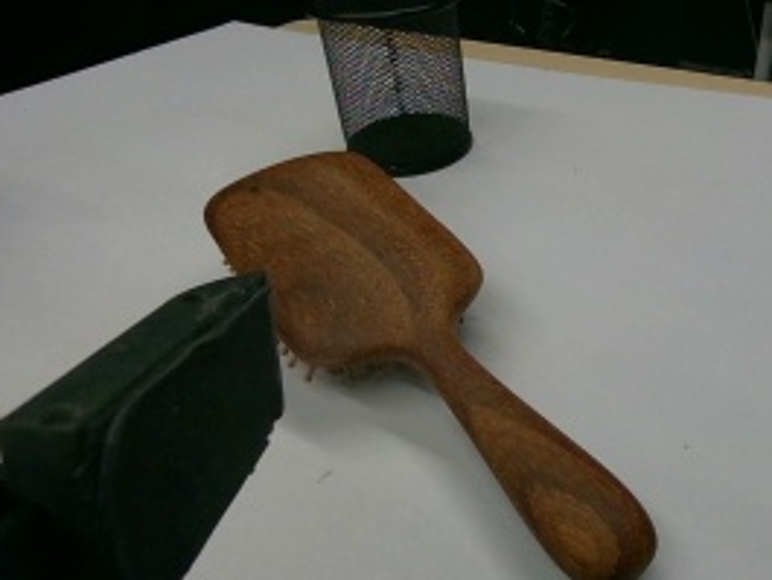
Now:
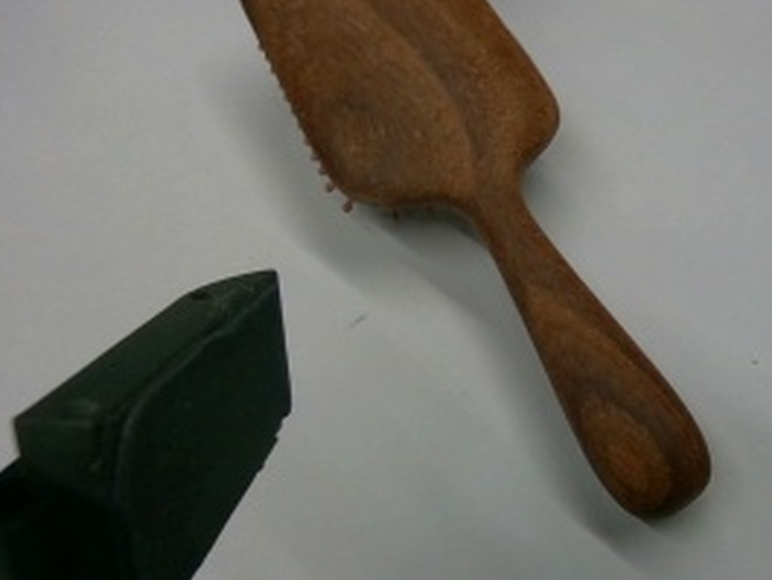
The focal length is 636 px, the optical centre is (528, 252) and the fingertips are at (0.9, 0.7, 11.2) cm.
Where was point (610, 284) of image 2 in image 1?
[547, 404]
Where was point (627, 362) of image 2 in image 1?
[564, 453]
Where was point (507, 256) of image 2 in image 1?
[449, 385]
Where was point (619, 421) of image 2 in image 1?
[563, 502]
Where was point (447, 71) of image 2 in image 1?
[382, 250]
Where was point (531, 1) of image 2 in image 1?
[453, 198]
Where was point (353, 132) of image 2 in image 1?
[308, 308]
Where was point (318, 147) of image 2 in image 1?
[280, 328]
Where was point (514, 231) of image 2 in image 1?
[453, 364]
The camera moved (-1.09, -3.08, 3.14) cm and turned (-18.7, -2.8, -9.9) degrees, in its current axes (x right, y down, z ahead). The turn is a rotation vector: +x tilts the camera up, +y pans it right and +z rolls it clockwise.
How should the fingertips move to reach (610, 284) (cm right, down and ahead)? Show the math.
Match in image 1: (547, 404)
Lens distortion: small
Corrected for the turn = (547, 404) rotated by (18.7, 2.8, 9.9) degrees = (569, 198)
Shift in y = 198 - 284 = -86 px
Pixels from centre = 198 - 252 = -54 px
Depth = (focal length * move down - pixels from centre * move ahead) / shift = (636 * (-3.08) - (-54) * 3.14) / (-86) = (-1958.88 - (-169.56)) / (-86) = -1789.32 / (-86) = 20.8 cm
Right of the camera = (x - centre x) * depth / focal length = (610 - 528) * 20.8 / 636 = 2.7 cm
Down from the camera = (y - centre y) * depth / focal length = (284 - 252) * 20.8 / 636 = 1.0 cm
From the fingertips = (right, down, depth) - fingertips = (2.7, 1.0, 20.8) - (0.9, 0.7, 11.2) = (1.8, 0.3, 9.6) cm
Is that point where the fingertips would close? no
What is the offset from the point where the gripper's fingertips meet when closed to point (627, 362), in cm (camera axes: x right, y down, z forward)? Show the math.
Match in image 1: (564, 453)
Lens distortion: small
Corrected for the turn = (564, 453) rotated by (18.7, 2.8, 9.9) degrees = (577, 246)
Shift in y = 246 - 362 = -116 px
Pixels from centre = 246 - 252 = -6 px
Depth = (focal length * move down - pixels from centre * move ahead) / shift = (636 * (-3.08) - (-6) * 3.14) / (-116) = (-1958.88 - (-18.84)) / (-116) = -1940.04 / (-116) = 16.7 cm
Right of the camera = (x - centre x) * depth / focal length = (627 - 528) * 16.7 / 636 = 2.6 cm
Down from the camera = (y - centre y) * depth / focal length = (362 - 252) * 16.7 / 636 = 2.9 cm
From the fingertips = (right, down, depth) - fingertips = (2.6, 2.9, 16.7) - (0.9, 0.7, 11.2) = (1.7, 2.2, 5.5) cm
Is that point where the fingertips would close? no
